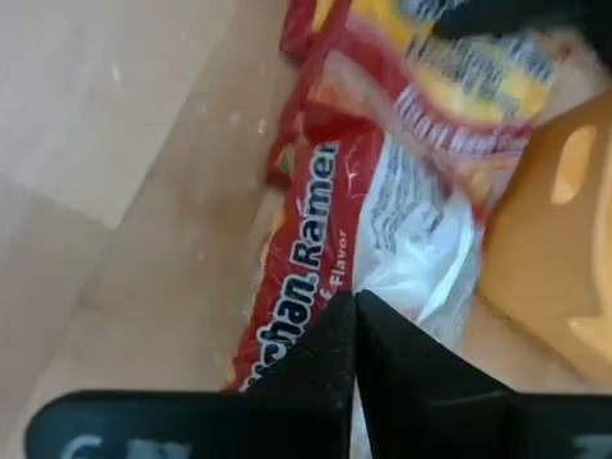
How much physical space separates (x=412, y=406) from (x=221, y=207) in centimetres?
13.1

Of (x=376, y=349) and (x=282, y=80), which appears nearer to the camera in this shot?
(x=376, y=349)

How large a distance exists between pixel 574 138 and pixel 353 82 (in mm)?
124

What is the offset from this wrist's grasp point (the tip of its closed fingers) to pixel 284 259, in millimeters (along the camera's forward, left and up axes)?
(31, 19, 10)

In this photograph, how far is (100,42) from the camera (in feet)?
0.522

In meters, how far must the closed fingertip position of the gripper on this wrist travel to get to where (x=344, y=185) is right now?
0.048

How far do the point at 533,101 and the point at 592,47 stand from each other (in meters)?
0.243

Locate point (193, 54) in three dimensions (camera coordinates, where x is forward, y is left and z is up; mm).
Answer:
(177, 48, 75)

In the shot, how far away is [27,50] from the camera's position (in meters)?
0.147

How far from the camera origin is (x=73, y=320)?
5.69 inches

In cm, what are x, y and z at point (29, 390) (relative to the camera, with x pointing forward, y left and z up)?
(13.6, 9.2, -5.3)

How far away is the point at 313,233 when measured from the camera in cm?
14.0

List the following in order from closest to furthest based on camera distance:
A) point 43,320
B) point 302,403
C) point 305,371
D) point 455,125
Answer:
point 302,403 < point 305,371 < point 43,320 < point 455,125

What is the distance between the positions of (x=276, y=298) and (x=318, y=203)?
1.40 inches

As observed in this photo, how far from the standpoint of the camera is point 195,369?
0.533ft

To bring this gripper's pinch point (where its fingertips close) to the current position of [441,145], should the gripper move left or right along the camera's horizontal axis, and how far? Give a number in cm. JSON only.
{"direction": "right", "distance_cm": 4.7}

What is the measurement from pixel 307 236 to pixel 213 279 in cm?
5.2

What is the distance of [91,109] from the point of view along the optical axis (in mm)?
154

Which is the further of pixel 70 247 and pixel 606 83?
pixel 606 83

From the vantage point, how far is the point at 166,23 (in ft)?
0.565

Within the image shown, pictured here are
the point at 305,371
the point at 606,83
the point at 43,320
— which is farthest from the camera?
the point at 606,83

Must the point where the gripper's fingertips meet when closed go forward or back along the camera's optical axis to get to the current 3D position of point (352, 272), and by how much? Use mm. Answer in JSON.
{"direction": "forward", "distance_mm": 26}

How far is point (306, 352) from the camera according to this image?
7.0 cm

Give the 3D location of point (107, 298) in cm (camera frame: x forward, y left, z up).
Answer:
(15.0, 7.2, -2.5)

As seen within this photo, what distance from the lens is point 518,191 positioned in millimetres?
221

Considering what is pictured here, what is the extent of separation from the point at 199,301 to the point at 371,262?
0.237ft

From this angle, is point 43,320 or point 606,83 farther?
point 606,83
